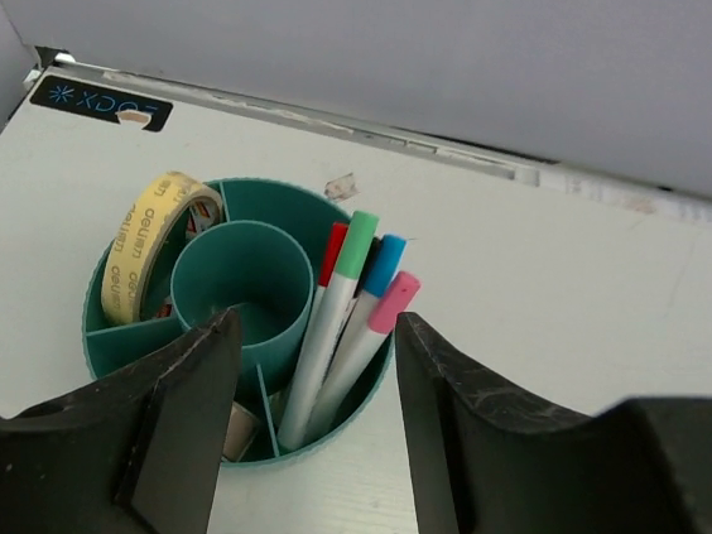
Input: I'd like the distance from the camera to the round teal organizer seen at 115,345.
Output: Roughly 22 centimeters
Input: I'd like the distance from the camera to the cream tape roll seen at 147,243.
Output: Roughly 21 centimeters
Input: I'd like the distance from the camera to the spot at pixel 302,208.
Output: Roughly 28 centimeters
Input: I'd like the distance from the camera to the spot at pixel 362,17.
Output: Roughly 37 centimeters
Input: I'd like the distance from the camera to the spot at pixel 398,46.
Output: Roughly 39 centimeters
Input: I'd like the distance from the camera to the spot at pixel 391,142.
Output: Roughly 46 centimeters
